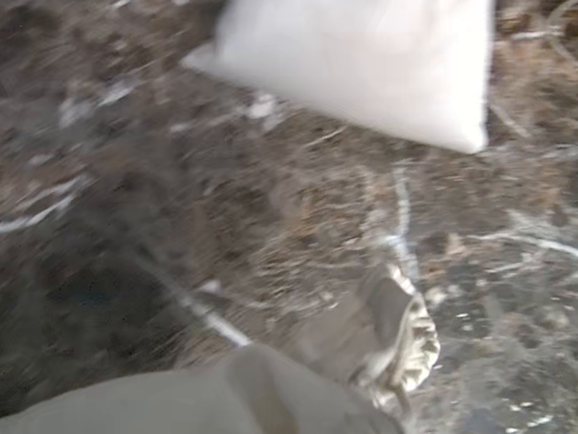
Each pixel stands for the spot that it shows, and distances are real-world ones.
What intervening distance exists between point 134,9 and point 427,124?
7.66 inches

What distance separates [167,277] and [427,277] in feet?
0.536

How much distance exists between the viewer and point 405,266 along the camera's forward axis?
29.2 cm

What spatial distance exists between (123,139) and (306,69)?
119 millimetres

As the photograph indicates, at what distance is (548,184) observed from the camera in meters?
0.319

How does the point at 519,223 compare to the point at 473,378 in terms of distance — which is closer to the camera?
the point at 473,378

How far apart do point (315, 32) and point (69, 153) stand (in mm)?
158

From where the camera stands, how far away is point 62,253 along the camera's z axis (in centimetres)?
26.3

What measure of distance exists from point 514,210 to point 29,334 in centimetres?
31.2

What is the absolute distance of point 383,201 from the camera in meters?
0.298

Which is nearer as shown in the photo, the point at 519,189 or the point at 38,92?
the point at 38,92

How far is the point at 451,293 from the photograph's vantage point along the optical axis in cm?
29.3

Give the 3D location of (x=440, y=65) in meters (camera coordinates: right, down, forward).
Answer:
(0.075, -0.070, 0.223)

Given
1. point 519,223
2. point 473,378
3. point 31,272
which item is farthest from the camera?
point 519,223

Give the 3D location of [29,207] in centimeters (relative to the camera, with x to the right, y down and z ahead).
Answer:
(-14.6, -0.5, 26.5)

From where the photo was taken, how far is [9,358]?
0.820 feet

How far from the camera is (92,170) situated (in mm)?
274

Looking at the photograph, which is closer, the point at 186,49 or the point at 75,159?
the point at 75,159

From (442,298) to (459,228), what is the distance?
0.046 m

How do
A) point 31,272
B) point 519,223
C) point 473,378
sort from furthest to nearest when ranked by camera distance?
point 519,223
point 473,378
point 31,272

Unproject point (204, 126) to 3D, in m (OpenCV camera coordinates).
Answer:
(-0.052, -0.053, 0.289)

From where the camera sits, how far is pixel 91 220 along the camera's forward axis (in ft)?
0.883

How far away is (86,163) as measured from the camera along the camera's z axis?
27.5 centimetres
